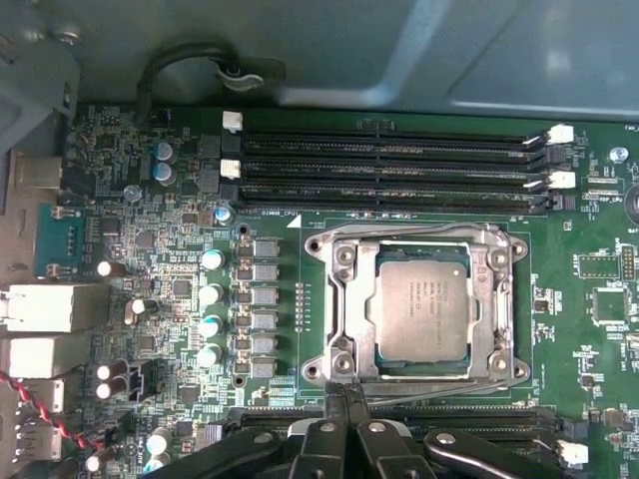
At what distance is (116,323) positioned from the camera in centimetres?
17.1

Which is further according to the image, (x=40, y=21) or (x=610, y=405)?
(x=610, y=405)

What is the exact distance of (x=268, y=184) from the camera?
0.175 meters

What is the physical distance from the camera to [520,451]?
173mm

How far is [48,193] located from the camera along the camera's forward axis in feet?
0.519

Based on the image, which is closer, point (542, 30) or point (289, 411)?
point (542, 30)

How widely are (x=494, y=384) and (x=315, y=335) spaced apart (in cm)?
8.2

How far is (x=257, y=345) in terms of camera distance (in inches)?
6.56

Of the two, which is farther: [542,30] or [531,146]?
[531,146]

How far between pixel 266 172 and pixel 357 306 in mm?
72

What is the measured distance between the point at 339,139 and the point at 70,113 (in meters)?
0.106

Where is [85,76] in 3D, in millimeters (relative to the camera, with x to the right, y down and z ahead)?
(-93, -66, 154)

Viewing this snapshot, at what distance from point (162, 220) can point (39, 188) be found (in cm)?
4.7

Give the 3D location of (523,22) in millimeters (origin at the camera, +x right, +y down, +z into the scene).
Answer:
(63, -69, 121)

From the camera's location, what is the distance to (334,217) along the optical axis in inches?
7.06

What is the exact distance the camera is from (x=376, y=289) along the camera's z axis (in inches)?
6.73

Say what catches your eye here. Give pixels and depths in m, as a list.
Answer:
- cpu cover [341,300]: 0.172 m

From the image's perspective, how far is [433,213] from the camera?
181mm
